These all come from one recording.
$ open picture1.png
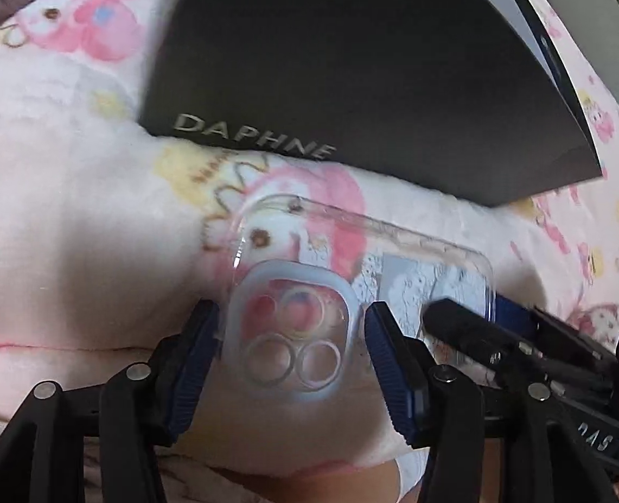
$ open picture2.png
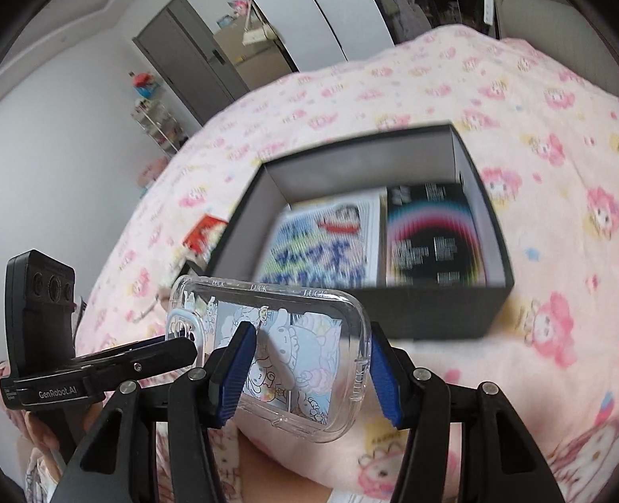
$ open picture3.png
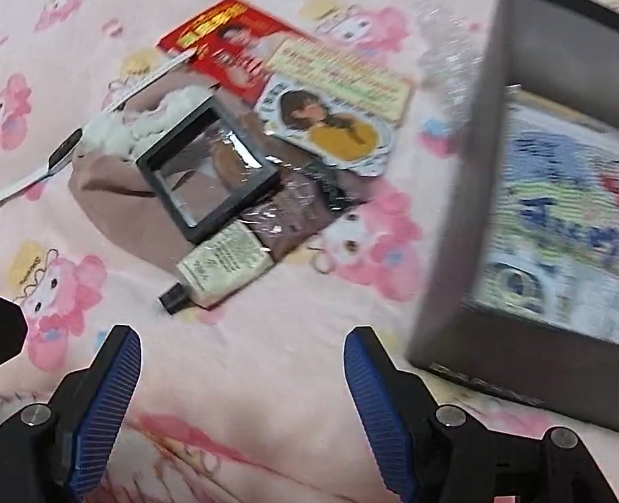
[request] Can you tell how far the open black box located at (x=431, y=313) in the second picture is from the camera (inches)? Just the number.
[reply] 6.2
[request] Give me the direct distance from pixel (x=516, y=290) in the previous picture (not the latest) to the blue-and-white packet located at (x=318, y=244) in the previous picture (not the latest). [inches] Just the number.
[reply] 9.2
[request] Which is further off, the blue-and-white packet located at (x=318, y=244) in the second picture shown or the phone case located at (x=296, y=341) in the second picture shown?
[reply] blue-and-white packet
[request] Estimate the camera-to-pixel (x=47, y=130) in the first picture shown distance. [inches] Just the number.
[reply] 3.0
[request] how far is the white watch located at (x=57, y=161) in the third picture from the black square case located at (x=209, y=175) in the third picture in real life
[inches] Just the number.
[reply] 5.3
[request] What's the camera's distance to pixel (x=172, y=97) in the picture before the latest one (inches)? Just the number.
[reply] 83.8
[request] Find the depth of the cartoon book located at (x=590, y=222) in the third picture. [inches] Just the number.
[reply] 8.0
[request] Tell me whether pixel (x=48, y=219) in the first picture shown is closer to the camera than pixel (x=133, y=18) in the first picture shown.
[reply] Yes.
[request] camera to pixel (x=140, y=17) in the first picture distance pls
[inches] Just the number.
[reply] 3.9
